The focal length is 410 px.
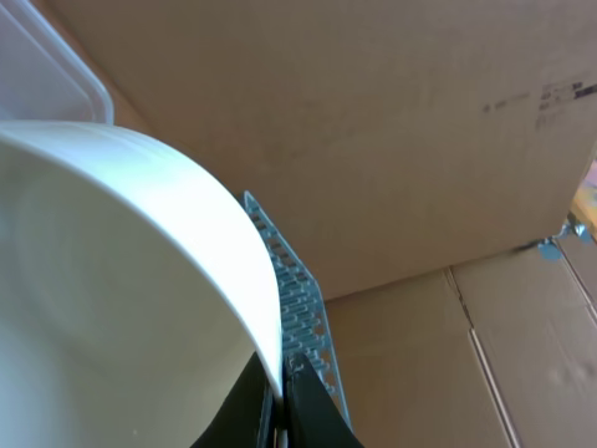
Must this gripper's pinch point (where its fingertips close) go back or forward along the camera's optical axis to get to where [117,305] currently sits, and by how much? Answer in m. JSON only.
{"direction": "forward", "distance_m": 0.047}

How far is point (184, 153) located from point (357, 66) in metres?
0.320

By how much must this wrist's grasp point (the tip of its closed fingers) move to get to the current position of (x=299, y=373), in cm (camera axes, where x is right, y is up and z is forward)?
(0.6, 0.5, -1.7)

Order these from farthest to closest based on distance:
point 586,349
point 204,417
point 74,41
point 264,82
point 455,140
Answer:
point 586,349 > point 455,140 > point 264,82 > point 74,41 > point 204,417

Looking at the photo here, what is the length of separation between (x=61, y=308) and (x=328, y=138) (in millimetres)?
631

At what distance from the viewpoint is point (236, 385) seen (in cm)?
7.4

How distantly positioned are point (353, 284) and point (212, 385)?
1.115m

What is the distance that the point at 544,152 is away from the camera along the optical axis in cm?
85.3

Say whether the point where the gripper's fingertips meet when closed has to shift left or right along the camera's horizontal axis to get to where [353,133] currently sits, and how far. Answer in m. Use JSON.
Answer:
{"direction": "right", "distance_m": 0.103}

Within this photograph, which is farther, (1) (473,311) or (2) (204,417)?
(1) (473,311)

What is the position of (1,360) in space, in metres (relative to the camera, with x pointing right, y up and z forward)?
(-0.094, -0.043, 0.123)

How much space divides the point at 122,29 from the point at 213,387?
0.521 meters

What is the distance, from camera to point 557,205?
103.5 cm

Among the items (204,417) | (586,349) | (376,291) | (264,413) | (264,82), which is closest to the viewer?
(264,413)

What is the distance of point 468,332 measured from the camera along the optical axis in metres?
1.174

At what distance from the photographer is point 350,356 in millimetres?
1259

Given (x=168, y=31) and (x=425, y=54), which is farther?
(x=425, y=54)

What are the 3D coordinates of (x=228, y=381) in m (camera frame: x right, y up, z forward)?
(-0.023, -0.052, 0.132)

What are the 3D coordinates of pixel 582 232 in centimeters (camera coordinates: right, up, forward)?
(81.1, -2.3, 118.4)

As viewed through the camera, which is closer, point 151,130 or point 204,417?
point 204,417

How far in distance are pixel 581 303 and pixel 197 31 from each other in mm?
1163

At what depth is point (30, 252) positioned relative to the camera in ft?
0.419

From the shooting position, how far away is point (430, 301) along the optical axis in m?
1.250

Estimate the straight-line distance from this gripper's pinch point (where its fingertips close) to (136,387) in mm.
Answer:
71

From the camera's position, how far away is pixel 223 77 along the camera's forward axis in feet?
1.932

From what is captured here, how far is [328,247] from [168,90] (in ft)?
1.887

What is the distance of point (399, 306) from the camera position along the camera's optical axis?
1276 mm
